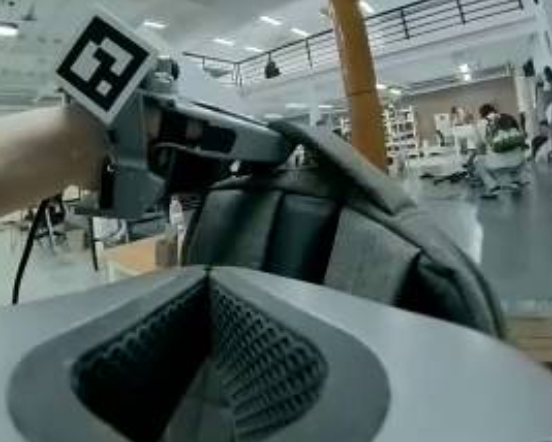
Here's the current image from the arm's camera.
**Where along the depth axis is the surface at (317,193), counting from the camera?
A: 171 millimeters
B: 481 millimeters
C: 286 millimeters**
A

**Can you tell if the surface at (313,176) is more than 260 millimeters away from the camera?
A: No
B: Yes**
A

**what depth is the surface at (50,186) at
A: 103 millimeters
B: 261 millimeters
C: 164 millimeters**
C

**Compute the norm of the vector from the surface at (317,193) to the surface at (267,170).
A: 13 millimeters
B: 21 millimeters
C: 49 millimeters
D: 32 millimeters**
C

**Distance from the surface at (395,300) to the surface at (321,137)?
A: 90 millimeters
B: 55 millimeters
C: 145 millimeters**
A

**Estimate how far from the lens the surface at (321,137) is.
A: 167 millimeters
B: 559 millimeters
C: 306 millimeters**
A

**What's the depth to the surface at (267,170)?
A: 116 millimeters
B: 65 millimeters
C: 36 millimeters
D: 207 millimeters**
D

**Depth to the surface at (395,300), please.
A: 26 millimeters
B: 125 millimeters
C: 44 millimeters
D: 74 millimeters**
B

